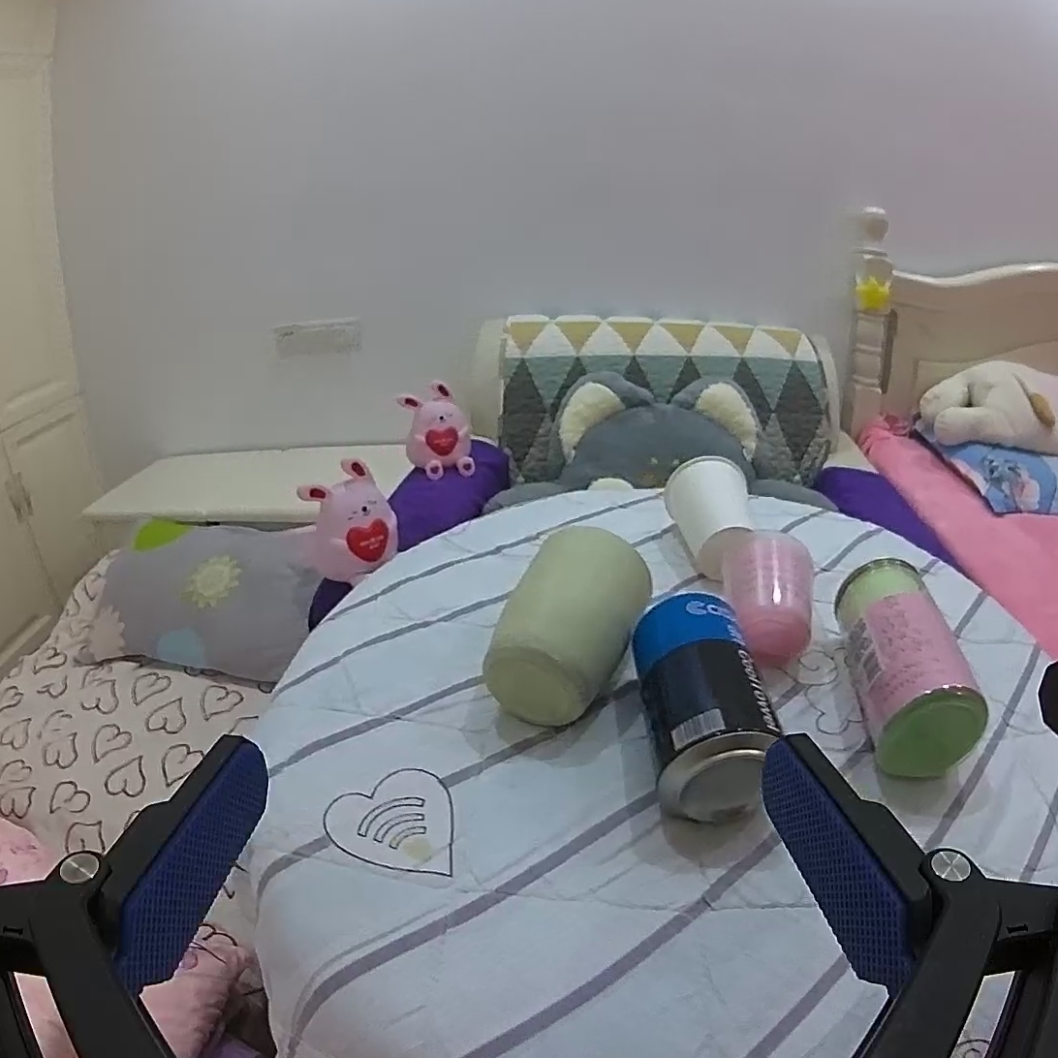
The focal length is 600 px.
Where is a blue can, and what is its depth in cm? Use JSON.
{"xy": [704, 705], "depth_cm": 25.0}
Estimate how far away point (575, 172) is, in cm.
105.2
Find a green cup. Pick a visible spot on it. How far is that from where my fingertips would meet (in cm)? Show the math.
Where the fingertips would meet: at (511, 722), depth ≈ 13.1 cm
Green cup: at (569, 623), depth ≈ 30.7 cm
Forward = object depth - fingertip depth = 30.7 - 13.1 = 17.6 cm
Right of the fingertips ≈ 3.0 cm
Down from the fingertips ≈ -0.6 cm
Total distance = sqrt(forward^2 + right^2 + down^2) = sqrt(17.6^2 + 3.0^2 + (-0.6)^2) = 17.9 cm
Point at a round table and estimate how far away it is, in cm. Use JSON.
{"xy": [525, 948], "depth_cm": 20.7}
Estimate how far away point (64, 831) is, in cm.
66.9
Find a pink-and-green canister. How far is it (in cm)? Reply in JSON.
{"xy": [908, 671], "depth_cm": 25.0}
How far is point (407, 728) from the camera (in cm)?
32.1
